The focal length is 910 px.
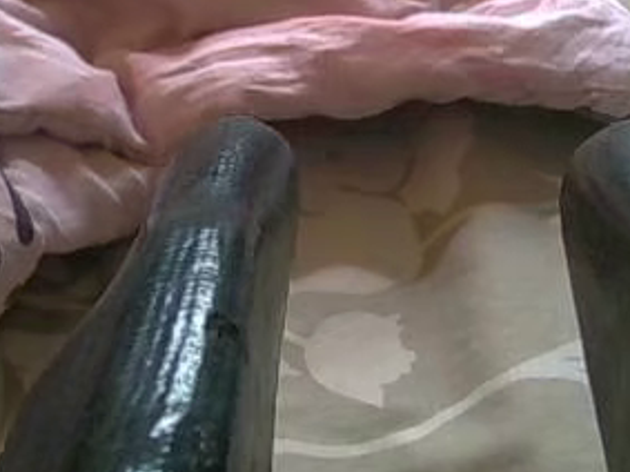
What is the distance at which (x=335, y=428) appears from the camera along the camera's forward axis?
0.231 m

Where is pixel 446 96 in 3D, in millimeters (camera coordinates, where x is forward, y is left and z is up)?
(260, -39, 41)

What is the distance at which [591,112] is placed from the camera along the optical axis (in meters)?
0.266

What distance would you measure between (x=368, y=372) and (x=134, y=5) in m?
0.138

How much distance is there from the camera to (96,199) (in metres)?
0.258

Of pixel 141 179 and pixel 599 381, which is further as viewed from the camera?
pixel 141 179

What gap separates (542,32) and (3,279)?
0.539 ft

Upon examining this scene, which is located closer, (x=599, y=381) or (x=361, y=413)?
(x=599, y=381)

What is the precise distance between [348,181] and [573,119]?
0.247 feet

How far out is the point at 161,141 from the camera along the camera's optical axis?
26.7cm

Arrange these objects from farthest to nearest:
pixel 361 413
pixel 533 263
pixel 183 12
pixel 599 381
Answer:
pixel 183 12 > pixel 533 263 > pixel 361 413 > pixel 599 381

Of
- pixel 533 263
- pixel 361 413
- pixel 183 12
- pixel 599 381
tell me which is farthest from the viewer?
pixel 183 12

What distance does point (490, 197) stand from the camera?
0.268 metres

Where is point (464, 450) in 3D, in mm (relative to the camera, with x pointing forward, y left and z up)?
(220, -36, -51)

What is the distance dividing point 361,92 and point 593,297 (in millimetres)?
173

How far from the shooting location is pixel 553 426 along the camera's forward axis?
22.0cm

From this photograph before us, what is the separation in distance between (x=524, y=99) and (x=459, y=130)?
2.6 centimetres

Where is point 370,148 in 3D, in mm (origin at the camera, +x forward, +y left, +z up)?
(280, -18, 28)

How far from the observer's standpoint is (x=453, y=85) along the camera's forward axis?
25.6 centimetres

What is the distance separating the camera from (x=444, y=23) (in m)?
0.253

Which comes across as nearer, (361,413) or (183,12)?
(361,413)

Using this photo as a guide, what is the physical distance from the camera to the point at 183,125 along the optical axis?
0.265 metres

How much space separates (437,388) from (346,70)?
9.2 centimetres
